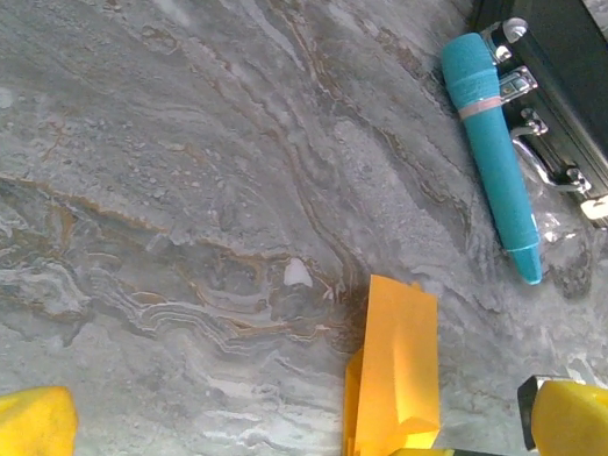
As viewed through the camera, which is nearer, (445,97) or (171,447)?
(171,447)

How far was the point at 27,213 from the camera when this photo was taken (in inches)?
7.91

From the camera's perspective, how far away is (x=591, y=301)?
1.751ft

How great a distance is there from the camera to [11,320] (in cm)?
18.8

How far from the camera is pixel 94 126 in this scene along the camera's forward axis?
0.23 metres

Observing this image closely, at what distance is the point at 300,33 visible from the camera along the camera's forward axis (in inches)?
13.25

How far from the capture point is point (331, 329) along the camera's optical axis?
0.29 meters

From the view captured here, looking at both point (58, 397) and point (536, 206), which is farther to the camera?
point (536, 206)

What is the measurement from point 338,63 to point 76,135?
0.687ft

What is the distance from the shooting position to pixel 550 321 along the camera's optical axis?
0.47m

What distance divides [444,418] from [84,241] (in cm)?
27.8

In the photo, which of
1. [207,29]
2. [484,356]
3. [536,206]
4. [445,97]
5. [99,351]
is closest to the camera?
[99,351]

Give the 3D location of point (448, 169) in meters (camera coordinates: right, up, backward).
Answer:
(0.130, 0.053, -0.414)

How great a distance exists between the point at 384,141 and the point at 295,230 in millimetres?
125

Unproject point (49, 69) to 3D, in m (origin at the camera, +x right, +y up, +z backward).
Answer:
(-0.125, 0.078, -0.222)

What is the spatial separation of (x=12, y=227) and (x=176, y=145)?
3.66 inches

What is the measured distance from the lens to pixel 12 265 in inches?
7.59

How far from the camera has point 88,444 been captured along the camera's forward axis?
0.19 metres

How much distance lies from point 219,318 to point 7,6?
0.609 ft

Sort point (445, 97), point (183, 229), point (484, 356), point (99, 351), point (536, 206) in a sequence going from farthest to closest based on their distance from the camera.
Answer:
point (536, 206) → point (445, 97) → point (484, 356) → point (183, 229) → point (99, 351)

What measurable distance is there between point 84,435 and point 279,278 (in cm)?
13.0

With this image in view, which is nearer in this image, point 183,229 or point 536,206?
point 183,229

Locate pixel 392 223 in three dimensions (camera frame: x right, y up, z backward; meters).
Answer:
(0.067, 0.003, -0.351)
